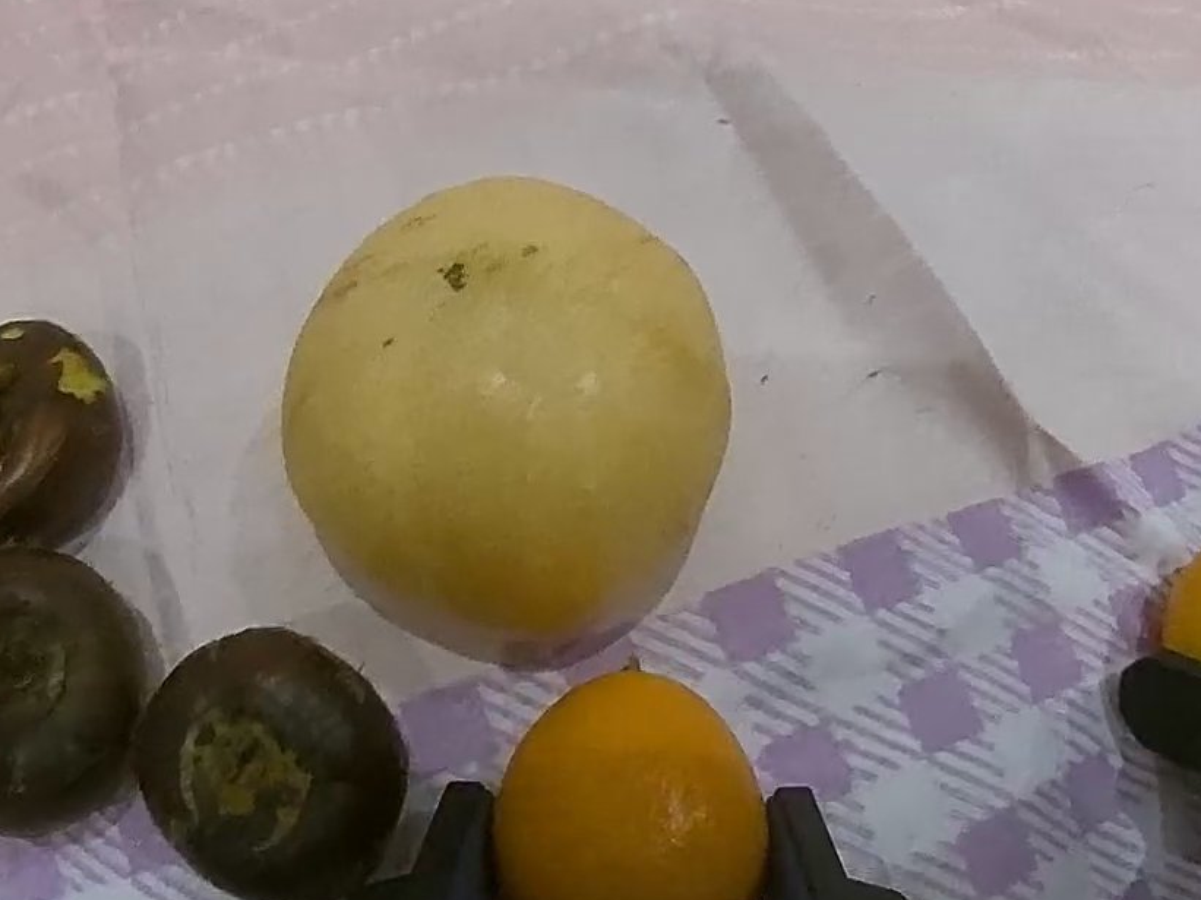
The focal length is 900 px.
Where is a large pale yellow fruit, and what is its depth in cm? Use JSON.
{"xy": [502, 413], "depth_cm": 10.2}
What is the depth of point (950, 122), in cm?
19.1
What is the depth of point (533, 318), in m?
0.103
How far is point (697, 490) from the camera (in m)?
0.118
